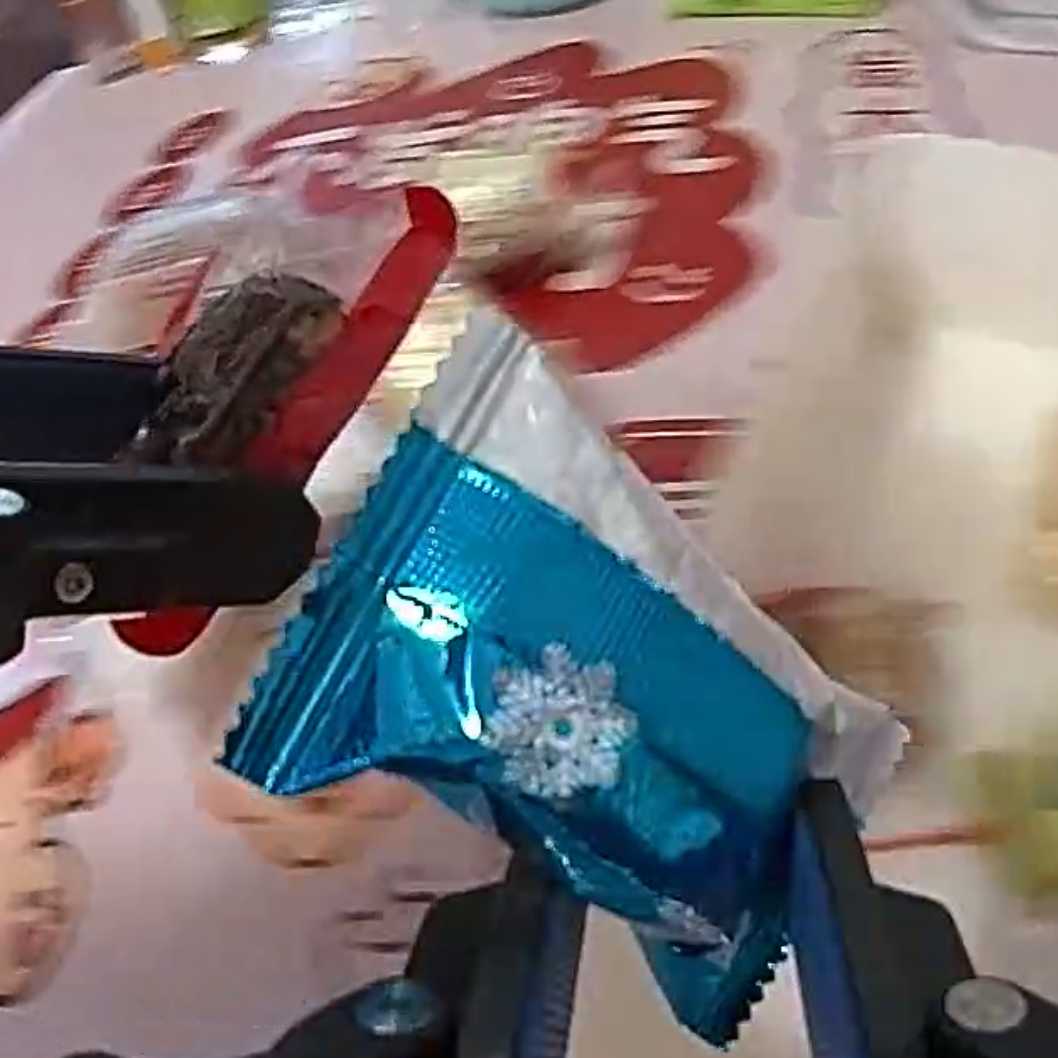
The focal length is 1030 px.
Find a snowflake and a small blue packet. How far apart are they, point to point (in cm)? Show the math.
Snowflake: at (562, 731), depth ≈ 9.2 cm
Small blue packet: at (507, 640), depth ≈ 9.1 cm
Difference across the image ≈ 1.0 cm
Depth difference = 9.2 − 9.1 = 0.1 cm
Distance = √(difference across the image² + depth difference²) = √(1.0² + 0.1²) = 1.0 cm
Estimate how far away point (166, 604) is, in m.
0.11
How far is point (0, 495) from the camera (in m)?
0.09
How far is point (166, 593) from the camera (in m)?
0.11
